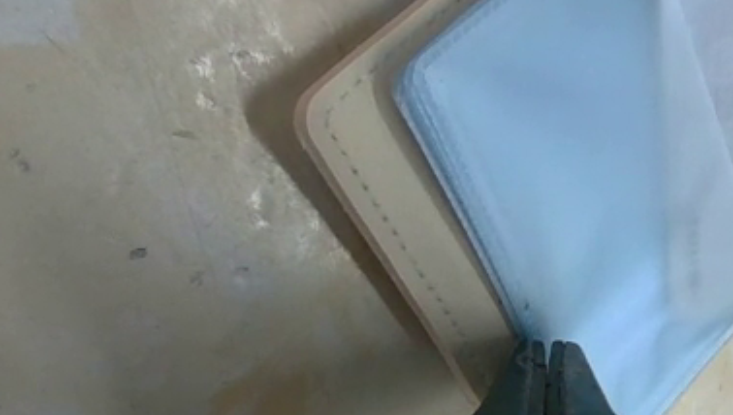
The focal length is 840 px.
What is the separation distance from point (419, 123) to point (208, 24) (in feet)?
0.104

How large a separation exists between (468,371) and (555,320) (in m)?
0.018

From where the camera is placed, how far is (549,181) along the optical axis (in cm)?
13.8

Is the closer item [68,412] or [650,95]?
[68,412]

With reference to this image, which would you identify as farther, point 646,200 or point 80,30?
point 646,200

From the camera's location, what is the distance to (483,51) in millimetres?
129

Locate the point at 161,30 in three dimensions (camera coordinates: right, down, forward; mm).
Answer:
(-25, -22, 115)

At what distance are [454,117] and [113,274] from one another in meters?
0.052

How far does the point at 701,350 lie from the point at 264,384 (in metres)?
0.093

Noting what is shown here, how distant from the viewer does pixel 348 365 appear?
0.135 m

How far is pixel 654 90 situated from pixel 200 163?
7.8 cm

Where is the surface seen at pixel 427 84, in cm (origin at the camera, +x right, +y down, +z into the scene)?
(0.9, -1.8, 12.5)

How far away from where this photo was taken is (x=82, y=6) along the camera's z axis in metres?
0.111

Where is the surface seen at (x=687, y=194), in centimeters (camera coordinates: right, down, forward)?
(6.1, -0.3, 15.3)

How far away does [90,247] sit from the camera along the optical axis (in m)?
0.116

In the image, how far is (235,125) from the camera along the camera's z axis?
0.121m

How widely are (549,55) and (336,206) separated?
0.042 m

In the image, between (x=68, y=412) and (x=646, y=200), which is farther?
(x=646, y=200)

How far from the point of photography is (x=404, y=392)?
0.462 ft

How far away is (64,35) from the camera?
11.1 centimetres

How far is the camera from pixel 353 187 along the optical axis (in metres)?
0.126
